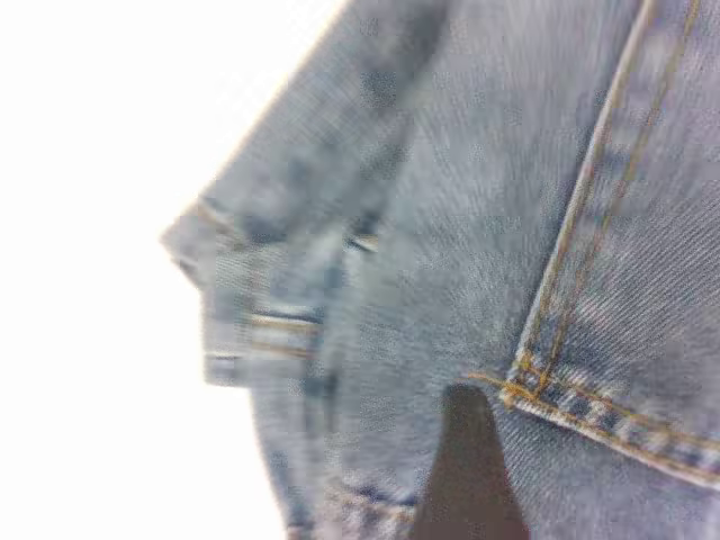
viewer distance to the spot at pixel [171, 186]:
32.0 cm.
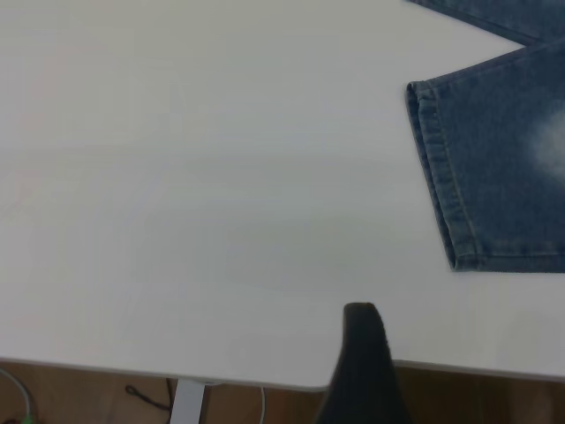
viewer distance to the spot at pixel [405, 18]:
47.3 cm.
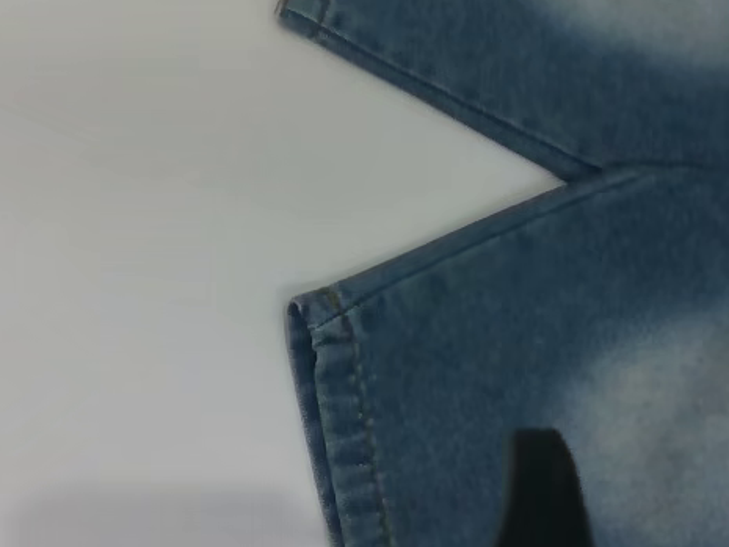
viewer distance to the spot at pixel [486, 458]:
31.5 cm.
